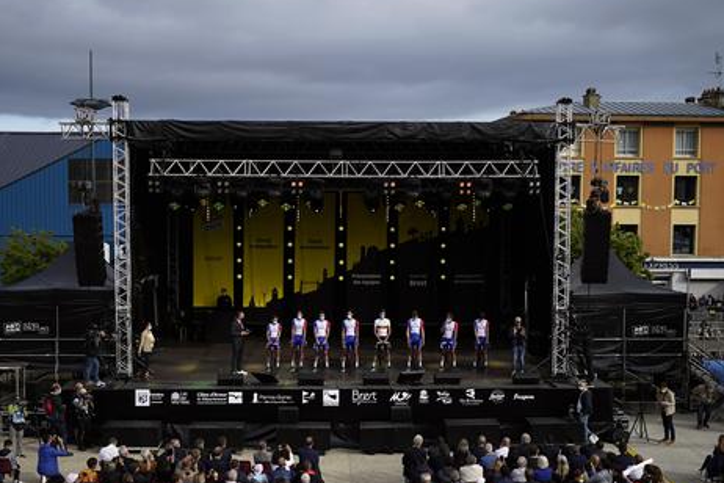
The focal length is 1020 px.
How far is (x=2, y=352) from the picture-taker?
74.9 ft

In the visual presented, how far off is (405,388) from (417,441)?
469 cm

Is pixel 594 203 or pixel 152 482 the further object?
pixel 594 203

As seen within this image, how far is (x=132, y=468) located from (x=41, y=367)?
9.06 metres

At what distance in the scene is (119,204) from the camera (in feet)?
71.0

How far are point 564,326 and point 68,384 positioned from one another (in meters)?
11.1

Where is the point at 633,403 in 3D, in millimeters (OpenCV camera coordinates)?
(6384, 3809, 23916)

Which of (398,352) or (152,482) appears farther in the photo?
(398,352)

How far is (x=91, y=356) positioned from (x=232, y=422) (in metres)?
3.53

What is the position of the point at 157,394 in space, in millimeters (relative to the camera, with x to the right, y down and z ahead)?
(-4124, 3080, 20488)

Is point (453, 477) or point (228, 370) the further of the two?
point (228, 370)

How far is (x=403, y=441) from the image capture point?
20.1 m

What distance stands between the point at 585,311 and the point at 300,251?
9223mm

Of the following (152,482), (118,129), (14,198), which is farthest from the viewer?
(14,198)

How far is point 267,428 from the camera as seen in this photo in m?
20.5

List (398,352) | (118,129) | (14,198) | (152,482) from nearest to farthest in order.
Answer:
(152,482), (118,129), (398,352), (14,198)

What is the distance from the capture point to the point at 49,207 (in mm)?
44362

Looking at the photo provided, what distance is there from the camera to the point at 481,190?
2302 centimetres

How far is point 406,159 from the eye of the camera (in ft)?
82.5

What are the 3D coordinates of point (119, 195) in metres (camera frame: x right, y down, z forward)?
(-5.10, -0.97, 21.58)

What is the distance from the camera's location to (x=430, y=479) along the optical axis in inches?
577

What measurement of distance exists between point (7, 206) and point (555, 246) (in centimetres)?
2937

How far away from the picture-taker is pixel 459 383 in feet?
68.9
